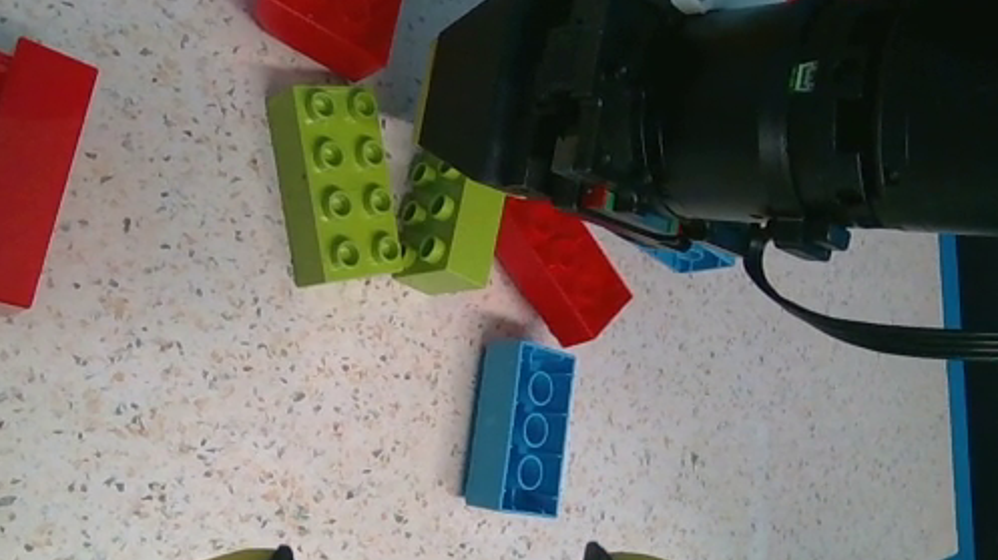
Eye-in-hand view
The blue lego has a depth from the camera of 30 centimeters.
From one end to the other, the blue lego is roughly 7 centimeters.
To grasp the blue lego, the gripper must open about 4 centimeters.
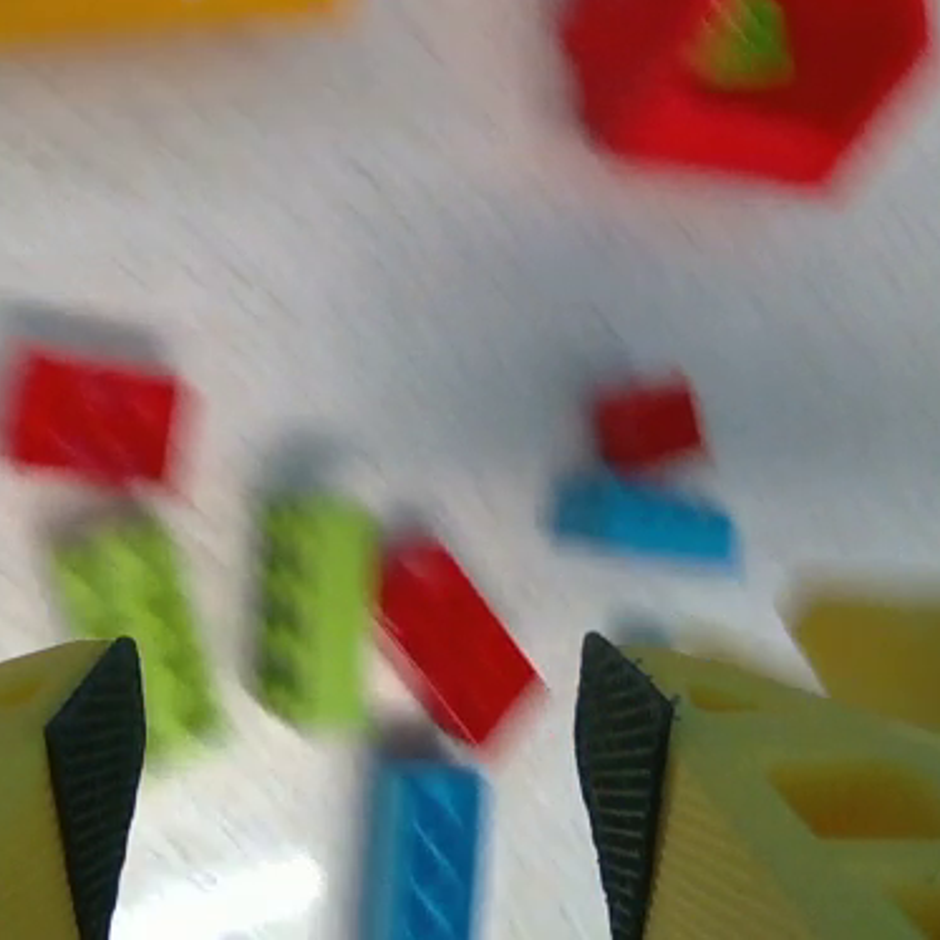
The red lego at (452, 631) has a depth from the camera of 30 centimeters.
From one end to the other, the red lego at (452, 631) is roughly 7 centimeters.
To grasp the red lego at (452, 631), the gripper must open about 3 centimeters.
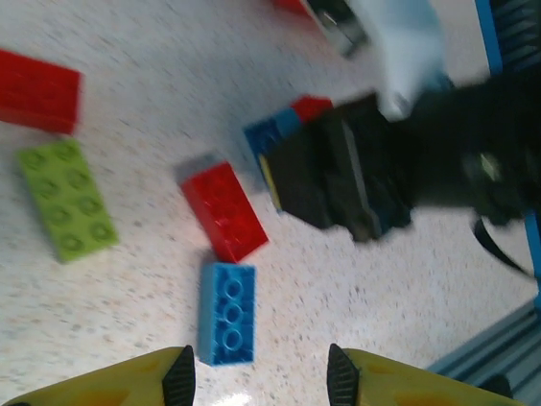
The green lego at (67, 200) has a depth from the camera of 20 centimeters.
